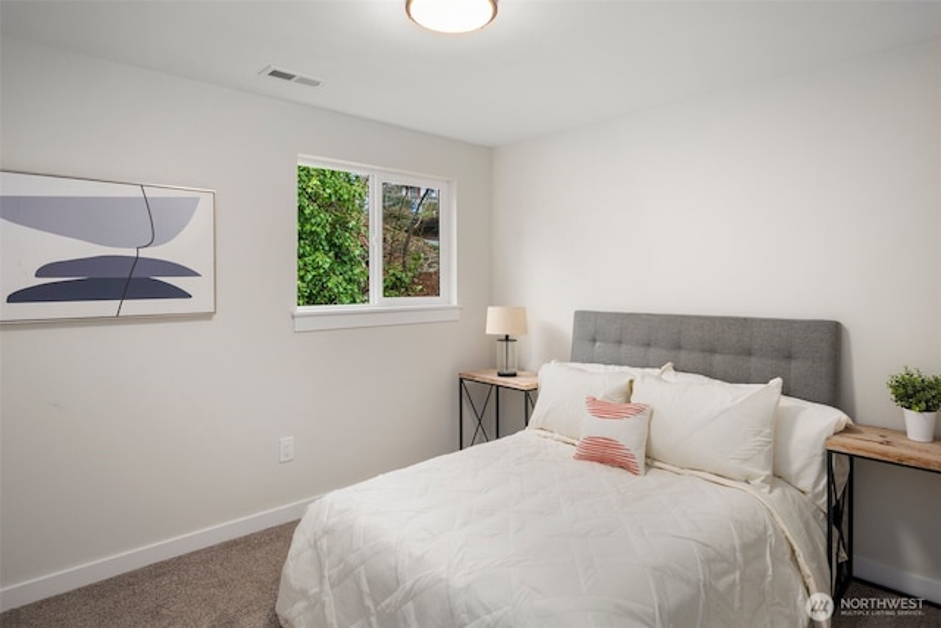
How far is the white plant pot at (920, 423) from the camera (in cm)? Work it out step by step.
Endpoints: (903, 413), (938, 413)
True size ≈ 14.2 cm
Apparent size = 938 − 903 = 35 px
Focal length ≈ 540 px
Depth = focal length × true size / apparent size = 540 × 14.2 / 35 = 219.1 cm
